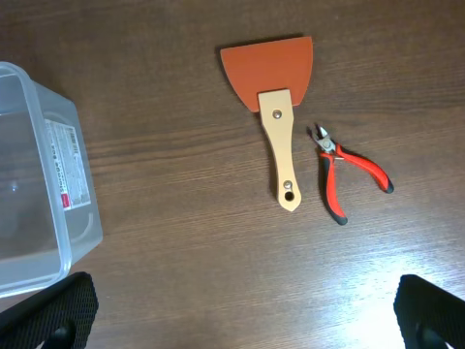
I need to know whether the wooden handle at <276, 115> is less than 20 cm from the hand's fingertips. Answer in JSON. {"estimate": false}
